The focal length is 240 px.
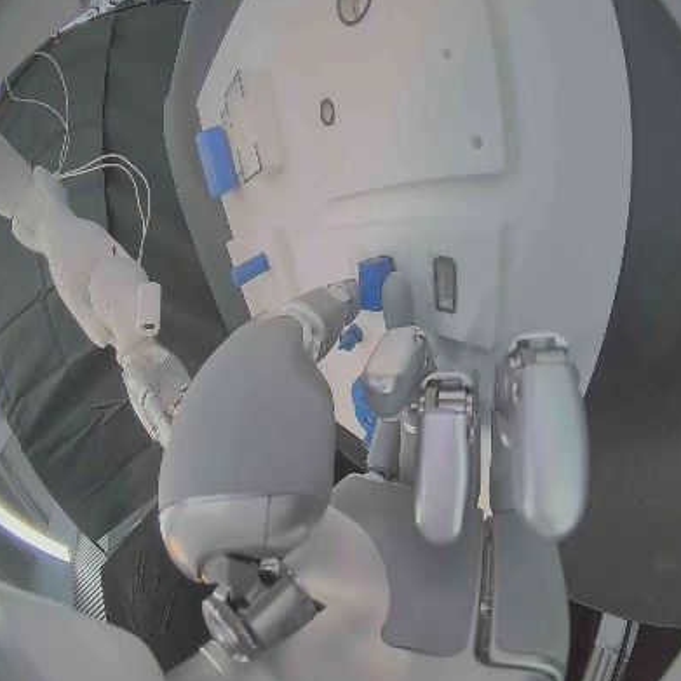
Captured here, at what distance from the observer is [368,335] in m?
0.185

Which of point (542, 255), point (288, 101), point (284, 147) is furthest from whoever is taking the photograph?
point (284, 147)

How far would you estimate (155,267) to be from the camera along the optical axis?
831 mm

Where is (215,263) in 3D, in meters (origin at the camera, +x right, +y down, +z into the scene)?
(-0.277, -0.134, 0.474)

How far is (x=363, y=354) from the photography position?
0.665 feet

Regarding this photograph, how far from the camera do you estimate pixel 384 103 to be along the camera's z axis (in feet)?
0.281

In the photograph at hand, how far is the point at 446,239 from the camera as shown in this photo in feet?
0.316

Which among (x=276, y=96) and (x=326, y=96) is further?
(x=276, y=96)

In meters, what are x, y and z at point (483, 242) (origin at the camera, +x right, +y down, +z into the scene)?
(0.059, -0.033, 0.084)

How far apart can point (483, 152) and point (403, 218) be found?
49mm

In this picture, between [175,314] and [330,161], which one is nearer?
[330,161]

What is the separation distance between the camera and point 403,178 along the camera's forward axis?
0.097m

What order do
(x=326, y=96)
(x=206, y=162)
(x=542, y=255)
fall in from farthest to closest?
(x=206, y=162)
(x=326, y=96)
(x=542, y=255)

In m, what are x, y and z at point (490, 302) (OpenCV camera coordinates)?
(0.067, -0.014, 0.093)

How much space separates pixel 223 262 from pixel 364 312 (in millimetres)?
359

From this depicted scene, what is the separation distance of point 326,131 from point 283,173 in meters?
0.066

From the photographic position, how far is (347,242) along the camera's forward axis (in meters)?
0.147

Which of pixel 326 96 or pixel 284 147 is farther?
pixel 284 147

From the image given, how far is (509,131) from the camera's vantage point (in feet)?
0.199

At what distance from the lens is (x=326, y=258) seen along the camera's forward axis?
0.558 ft

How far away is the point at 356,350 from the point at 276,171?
5.54 inches

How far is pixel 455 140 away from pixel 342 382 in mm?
215

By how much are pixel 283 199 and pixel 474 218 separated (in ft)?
0.506
